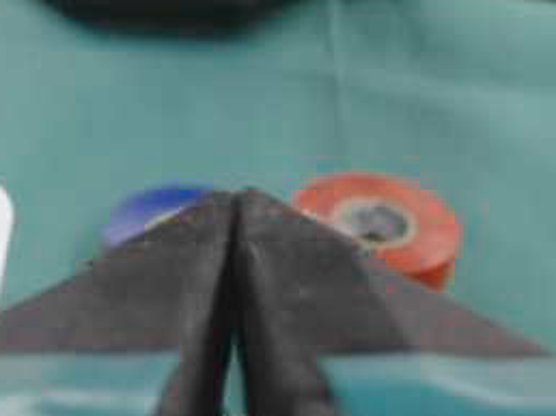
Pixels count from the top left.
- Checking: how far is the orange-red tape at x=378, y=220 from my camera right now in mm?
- about 584 millimetres
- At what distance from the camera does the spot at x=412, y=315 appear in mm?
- about 120 millimetres
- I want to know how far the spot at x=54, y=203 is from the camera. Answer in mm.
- about 613 millimetres
